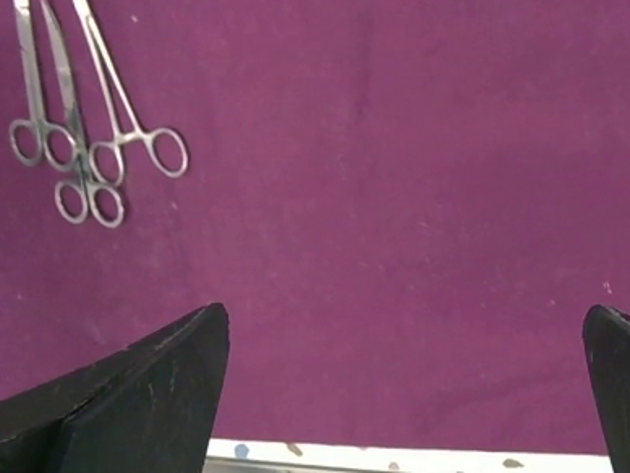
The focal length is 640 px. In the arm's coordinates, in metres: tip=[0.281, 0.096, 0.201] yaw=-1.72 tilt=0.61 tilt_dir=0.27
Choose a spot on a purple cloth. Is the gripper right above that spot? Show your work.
Purple cloth: pixel (439, 65)
Where the gripper would land: (510, 160)
Offset right in the image ≈ -0.037 m
Offset up in the image ≈ 0.046 m
Image right, in the arm's axes = (cos(yaw), sin(yaw)) = (cos(-1.72), sin(-1.72)) = (-0.149, -0.989)
Image up, in the arm's axes = (-sin(yaw), cos(yaw)) = (0.989, -0.149)
Move = offset right × image right + offset up × image up = -0.037 × (-0.149, -0.989) + 0.046 × (0.989, -0.149) = (0.051, 0.030) m
New position = tip + move = (0.281, 0.096) + (0.051, 0.030) = (0.332, 0.126) m
Length of the move = √(0.051² + 0.030²) = 0.059 m
Lined up (within 0.02 m)? 0.059 ≥ 0.02, so no
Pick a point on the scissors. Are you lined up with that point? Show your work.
Scissors: pixel (94, 38)
Where the gripper would land: (510, 160)
Offset right in the image ≈ -0.236 m
Offset up in the image ≈ 0.059 m
Image right, in the arm's axes = (cos(yaw), sin(yaw)) = (cos(-1.72), sin(-1.72)) = (-0.149, -0.989)
Image up, in the arm's axes = (-sin(yaw), cos(yaw)) = (0.989, -0.149)
Move = offset right × image right + offset up × image up = -0.236 × (-0.149, -0.989) + 0.059 × (0.989, -0.149) = (0.094, 0.225) m
New position = tip + move = (0.281, 0.096) + (0.094, 0.225) = (0.375, 0.321) m
Length of the move = √(0.094² + 0.225²) = 0.244 m
Lined up (within 0.02 m)? 0.244 ≥ 0.02, so no
